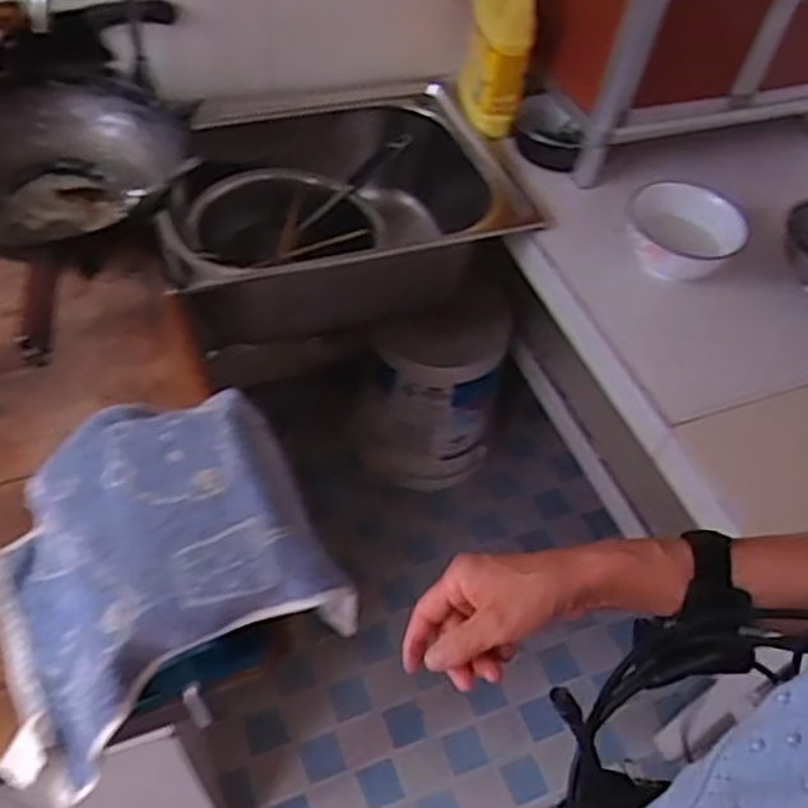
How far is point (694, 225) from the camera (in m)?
1.055
